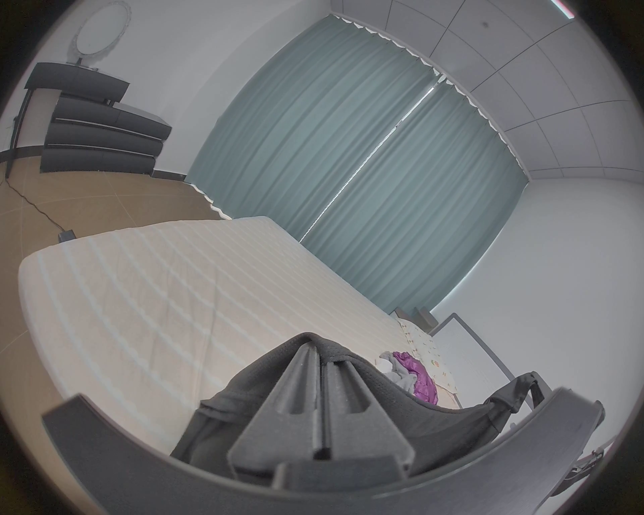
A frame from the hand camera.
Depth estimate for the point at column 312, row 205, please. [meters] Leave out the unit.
1.65
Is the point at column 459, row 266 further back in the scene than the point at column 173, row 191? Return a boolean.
true
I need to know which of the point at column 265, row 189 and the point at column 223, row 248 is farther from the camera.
point at column 265, row 189
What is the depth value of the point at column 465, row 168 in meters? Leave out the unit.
1.37
